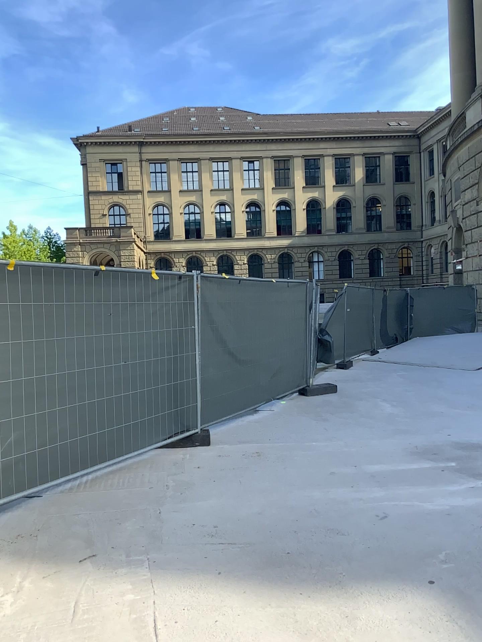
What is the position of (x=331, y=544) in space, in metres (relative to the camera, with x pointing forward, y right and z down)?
(3.50, 0.60, 1.51)

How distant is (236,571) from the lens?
125 inches

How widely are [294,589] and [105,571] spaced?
112 cm

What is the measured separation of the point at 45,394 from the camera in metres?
4.59

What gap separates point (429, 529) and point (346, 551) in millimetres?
716

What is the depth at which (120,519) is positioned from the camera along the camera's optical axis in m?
3.94

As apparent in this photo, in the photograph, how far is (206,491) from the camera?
4477mm

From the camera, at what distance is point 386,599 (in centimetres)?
286

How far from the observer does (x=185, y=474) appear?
4918mm

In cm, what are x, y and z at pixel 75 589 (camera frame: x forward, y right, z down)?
(299, -92, 155)

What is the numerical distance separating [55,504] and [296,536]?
1938 millimetres

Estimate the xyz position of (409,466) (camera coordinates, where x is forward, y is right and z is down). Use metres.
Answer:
(4.97, 1.57, 1.42)

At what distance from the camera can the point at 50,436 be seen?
15.0 ft

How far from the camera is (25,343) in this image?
4496 millimetres

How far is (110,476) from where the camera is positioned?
4.86m
